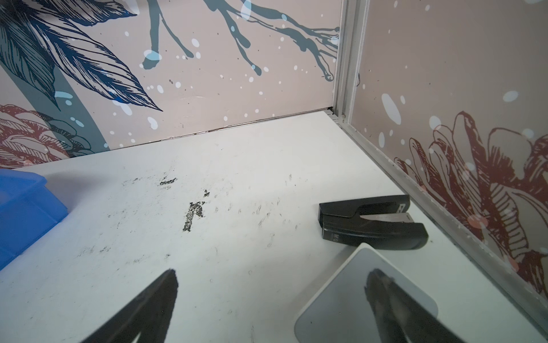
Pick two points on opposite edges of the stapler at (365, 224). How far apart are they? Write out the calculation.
True span: about 9.3 cm
Opposite edges: (322, 228), (413, 221)
Span in pixels = sqrt((413 - 322)^2 + (228 - 221)^2) = 91 px
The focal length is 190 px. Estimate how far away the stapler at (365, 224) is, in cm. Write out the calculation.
Depth = focal length * true span / span in pixels = 190 * 9.3 / 91 = 19.4 cm
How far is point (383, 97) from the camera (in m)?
0.366
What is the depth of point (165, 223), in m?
0.256
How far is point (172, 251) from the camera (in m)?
0.224
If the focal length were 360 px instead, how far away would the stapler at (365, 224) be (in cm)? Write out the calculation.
Depth = focal length * true span / span in pixels = 360 * 9.3 / 91 = 36.8 cm
